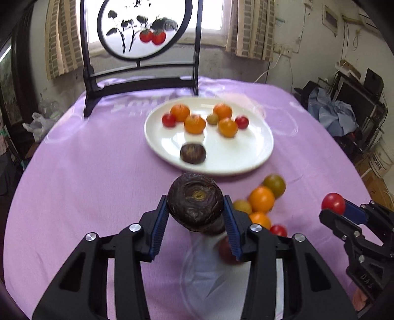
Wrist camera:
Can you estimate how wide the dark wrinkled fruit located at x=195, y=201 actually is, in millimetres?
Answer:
About 42 millimeters
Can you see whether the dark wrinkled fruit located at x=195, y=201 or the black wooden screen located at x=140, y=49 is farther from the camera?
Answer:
The black wooden screen
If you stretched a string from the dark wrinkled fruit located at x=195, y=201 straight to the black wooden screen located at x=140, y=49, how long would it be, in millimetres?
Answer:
About 428 millimeters
